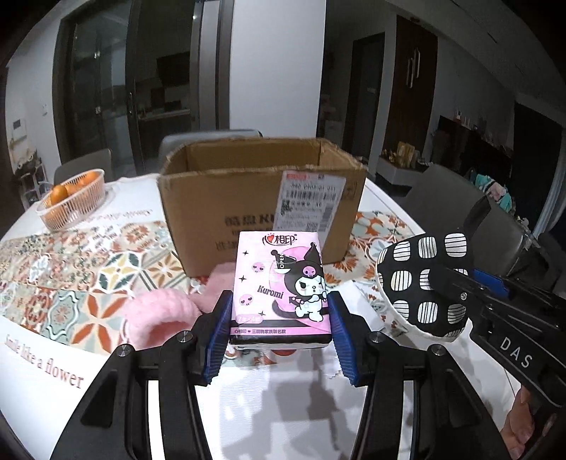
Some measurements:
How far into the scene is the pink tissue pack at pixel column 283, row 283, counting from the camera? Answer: 11 centimetres
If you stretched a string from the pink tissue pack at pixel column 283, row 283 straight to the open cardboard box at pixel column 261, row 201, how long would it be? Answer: 13 centimetres
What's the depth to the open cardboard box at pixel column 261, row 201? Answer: 23 centimetres
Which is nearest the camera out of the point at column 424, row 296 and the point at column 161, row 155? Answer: the point at column 424, row 296
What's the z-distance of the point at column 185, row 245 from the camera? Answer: 24 centimetres
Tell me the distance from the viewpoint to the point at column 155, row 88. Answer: 252 centimetres
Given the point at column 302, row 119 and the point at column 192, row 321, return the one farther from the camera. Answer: the point at column 302, row 119
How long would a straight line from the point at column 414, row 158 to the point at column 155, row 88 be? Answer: 399 centimetres
